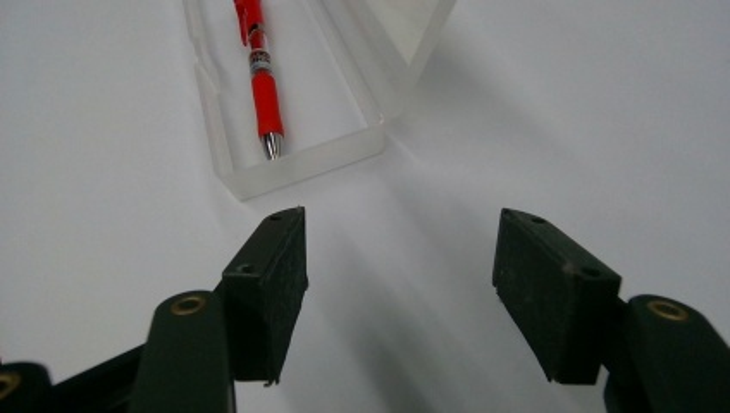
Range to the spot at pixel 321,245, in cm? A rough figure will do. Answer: Around 15 cm
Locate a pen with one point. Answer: 260,78
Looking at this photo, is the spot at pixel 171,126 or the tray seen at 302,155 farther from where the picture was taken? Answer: The spot at pixel 171,126
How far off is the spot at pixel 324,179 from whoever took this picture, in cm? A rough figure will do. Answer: Around 16 cm
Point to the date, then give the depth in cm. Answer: No date in view
